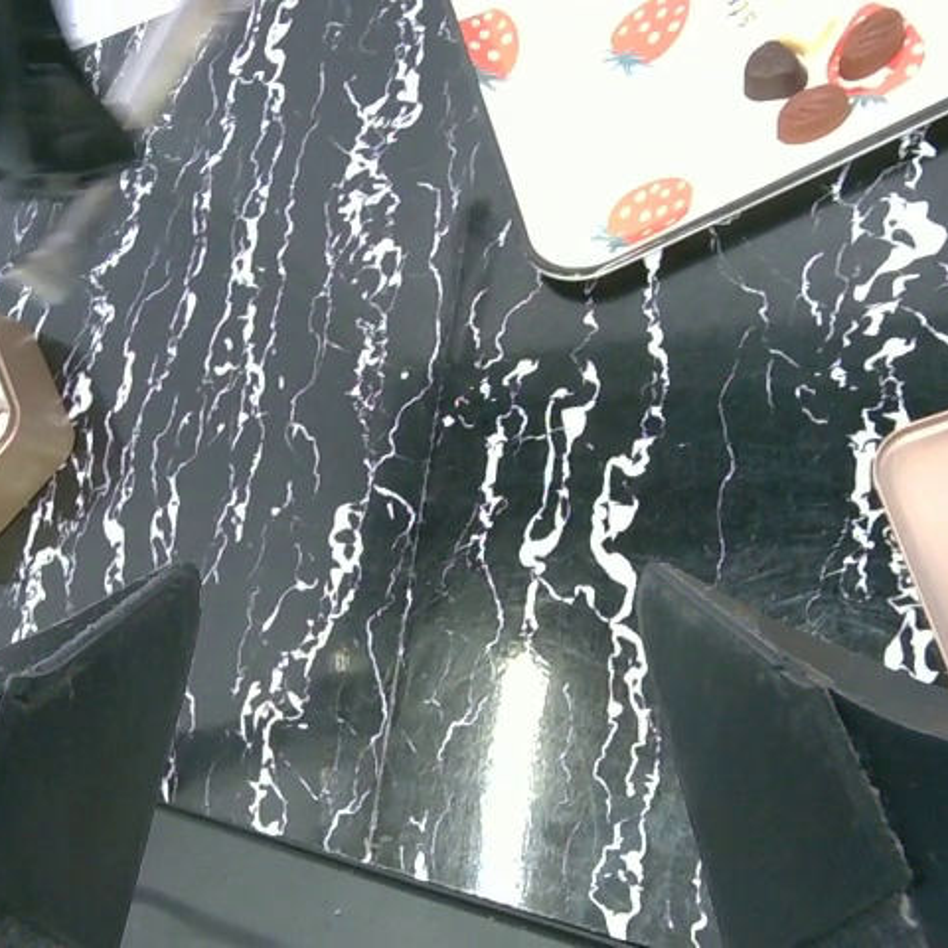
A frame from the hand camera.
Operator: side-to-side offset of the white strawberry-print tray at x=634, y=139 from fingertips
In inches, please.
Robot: Right 5.1 inches.
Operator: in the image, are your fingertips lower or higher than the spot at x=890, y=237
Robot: Lower.
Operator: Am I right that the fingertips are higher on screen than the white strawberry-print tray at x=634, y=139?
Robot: No.
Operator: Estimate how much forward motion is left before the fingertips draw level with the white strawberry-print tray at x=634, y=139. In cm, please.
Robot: Roughly 37.3 centimetres.
